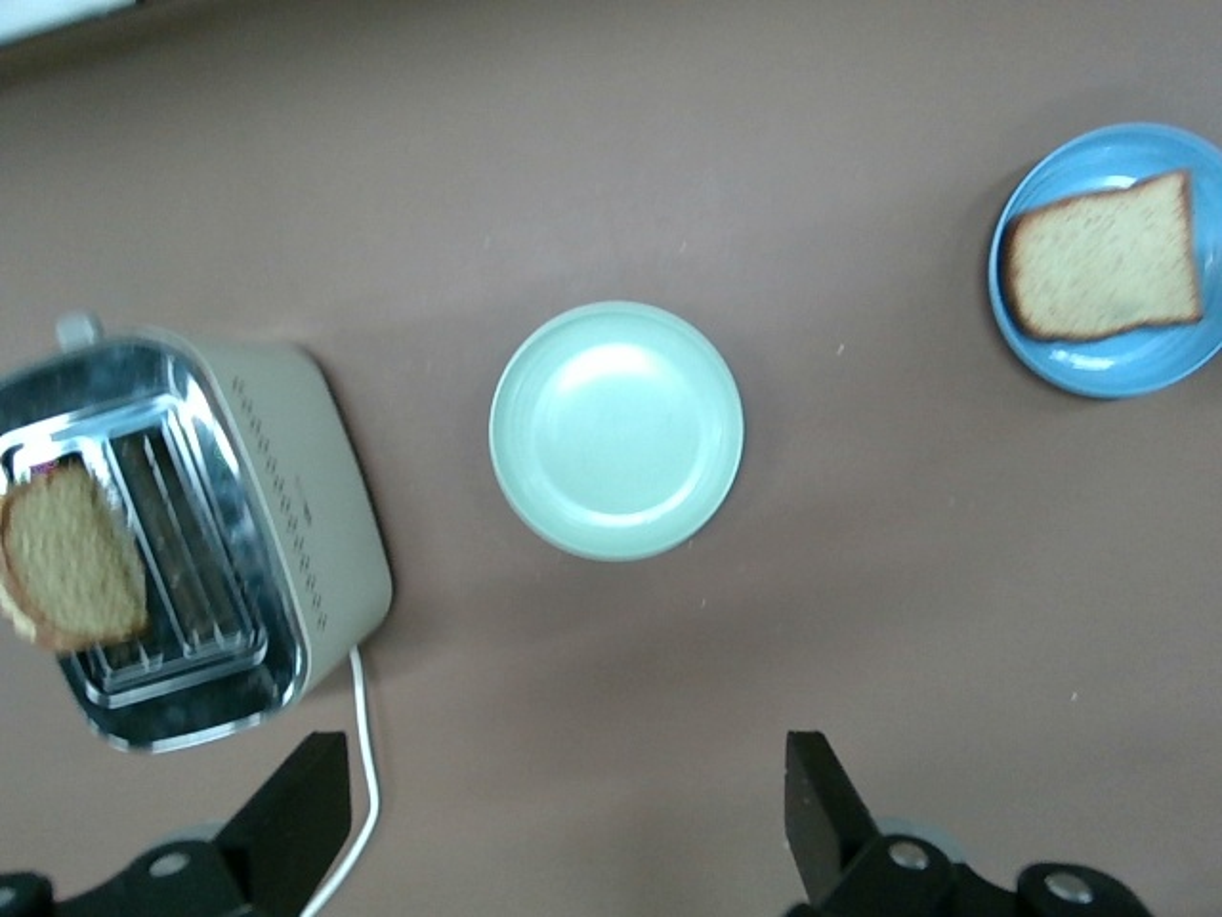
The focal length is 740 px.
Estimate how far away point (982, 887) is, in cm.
10.5
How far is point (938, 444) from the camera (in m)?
0.593
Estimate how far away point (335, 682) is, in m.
0.634
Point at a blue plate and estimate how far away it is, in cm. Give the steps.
Pixel: (1138, 362)
Edge pixels: (1104, 128), (1104, 396)
Size in the image = 396 - 128 = 268 px
Real size ≈ 19.9 cm
Distance from the camera = focal length · real size / size in the image = 740 · 19.9 / 268 = 54.9 cm
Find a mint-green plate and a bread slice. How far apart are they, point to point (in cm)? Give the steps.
Mint-green plate: at (617, 409), depth ≈ 59.3 cm
Bread slice: at (1096, 266), depth ≈ 54.9 cm
Offset in the image plane ≈ 37.4 cm
Depth offset = 59.3 - 54.9 = 4.4 cm
Distance = √(offset in the image plane² + depth offset²) = √(37.4² + 4.4²) = 37.7 cm
